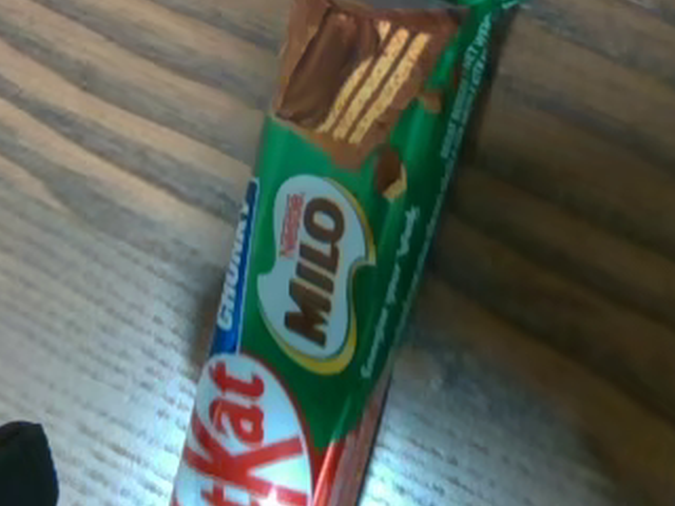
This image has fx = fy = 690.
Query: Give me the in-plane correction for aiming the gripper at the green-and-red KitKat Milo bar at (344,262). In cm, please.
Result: left by 0.2 centimeters; up by 2.4 centimeters
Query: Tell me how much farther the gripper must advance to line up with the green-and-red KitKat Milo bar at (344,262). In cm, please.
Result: 1.4 centimeters
